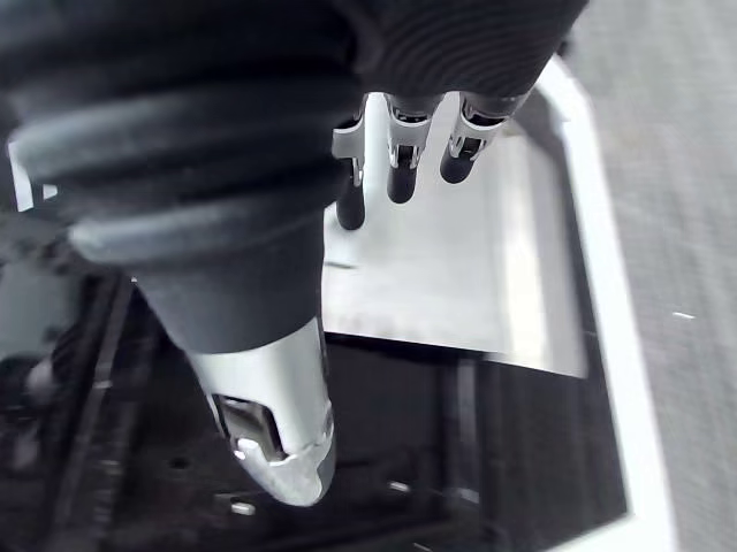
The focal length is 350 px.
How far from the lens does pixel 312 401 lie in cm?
7.0

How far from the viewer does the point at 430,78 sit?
63mm

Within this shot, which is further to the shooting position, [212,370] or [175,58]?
[212,370]

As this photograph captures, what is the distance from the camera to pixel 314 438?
0.072 m

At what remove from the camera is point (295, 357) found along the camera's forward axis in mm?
63

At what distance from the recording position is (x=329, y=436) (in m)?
0.079

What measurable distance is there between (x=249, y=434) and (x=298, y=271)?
33 mm

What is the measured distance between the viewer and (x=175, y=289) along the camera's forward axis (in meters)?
0.055

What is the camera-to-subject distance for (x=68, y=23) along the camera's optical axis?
38 millimetres

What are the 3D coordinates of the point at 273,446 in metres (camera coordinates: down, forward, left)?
(0.031, 0.067, 0.016)

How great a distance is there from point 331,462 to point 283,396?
0.027 m

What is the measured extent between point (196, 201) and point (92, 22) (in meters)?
0.022

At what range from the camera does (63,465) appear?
0.114 meters

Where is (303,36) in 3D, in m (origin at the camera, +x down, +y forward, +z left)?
(-0.034, 0.046, 0.007)

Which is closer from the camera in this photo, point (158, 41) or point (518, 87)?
point (158, 41)
